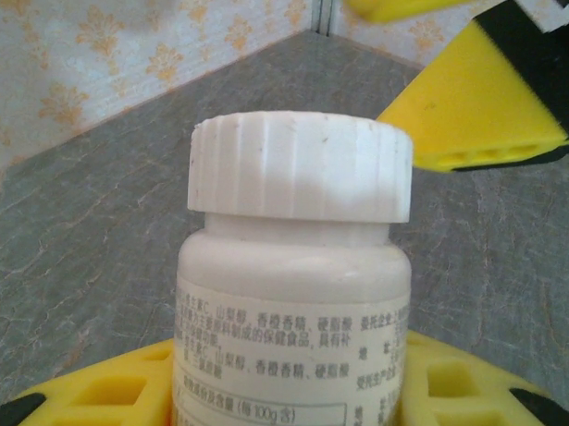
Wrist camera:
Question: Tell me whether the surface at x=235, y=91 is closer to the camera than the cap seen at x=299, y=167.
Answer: No

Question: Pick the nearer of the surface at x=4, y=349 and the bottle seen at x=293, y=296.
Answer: The bottle seen at x=293, y=296, by the look of it.

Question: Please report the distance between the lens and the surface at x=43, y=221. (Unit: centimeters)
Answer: I'd say 34.7 cm.

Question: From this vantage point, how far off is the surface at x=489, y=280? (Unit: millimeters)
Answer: Its depth is about 320 mm.

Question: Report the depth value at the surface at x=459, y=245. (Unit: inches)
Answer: Estimated at 13.6 in.

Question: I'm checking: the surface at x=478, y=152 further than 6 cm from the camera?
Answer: Yes

